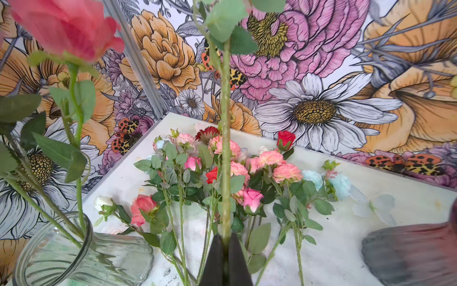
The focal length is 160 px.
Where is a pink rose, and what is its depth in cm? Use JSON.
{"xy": [286, 172], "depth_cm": 39.5}
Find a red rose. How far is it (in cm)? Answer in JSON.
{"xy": [211, 175], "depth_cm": 45.8}
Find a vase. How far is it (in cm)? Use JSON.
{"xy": [110, 259], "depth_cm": 28.6}
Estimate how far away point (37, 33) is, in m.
0.123
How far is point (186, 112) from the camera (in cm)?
72.7
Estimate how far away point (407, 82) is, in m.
0.322
